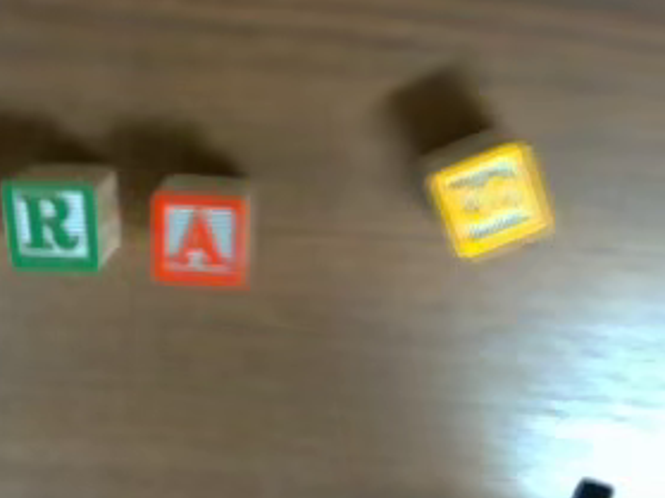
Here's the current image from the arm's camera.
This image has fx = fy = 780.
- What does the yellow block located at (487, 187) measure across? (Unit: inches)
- approx. 1.4 in
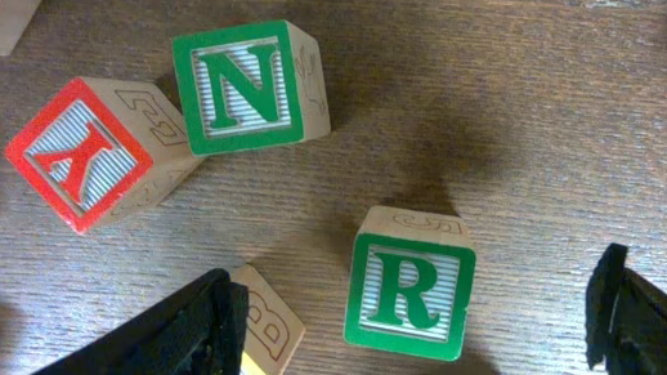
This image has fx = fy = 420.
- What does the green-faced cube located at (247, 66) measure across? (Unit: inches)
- approx. 1.5 in
